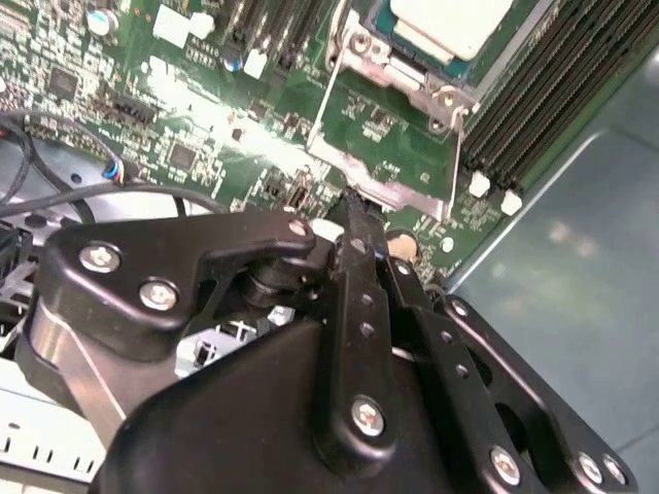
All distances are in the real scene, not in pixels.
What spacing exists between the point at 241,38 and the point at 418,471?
0.158 metres

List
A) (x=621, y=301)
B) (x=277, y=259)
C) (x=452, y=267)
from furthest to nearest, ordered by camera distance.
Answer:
(x=452, y=267), (x=621, y=301), (x=277, y=259)

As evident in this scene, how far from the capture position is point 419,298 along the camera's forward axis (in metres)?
0.117

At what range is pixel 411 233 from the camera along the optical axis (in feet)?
0.735

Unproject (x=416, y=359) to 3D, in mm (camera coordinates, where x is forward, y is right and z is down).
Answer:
(93, 20, 26)

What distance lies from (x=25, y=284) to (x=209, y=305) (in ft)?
0.526

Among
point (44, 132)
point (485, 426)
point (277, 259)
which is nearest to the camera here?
point (485, 426)

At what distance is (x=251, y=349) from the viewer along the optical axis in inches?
2.89

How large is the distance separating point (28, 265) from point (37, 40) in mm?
108

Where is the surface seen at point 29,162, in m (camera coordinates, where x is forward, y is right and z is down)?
(0.193, -0.143, -0.040)

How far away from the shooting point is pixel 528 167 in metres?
0.201

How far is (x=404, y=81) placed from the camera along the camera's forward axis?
0.176m

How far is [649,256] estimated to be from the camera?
143 millimetres

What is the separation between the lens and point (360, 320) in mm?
85

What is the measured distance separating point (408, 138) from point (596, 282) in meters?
0.101

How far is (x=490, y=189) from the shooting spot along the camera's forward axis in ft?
0.640

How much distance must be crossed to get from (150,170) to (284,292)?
0.129m

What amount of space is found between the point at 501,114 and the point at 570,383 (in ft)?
0.389

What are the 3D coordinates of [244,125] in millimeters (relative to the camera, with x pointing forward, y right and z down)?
(192, -39, -57)

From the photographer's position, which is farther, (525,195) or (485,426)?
(525,195)

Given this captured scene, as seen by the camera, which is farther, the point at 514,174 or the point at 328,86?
the point at 514,174

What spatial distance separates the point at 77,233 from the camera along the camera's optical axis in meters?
0.072

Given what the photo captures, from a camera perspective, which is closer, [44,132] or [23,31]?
[23,31]
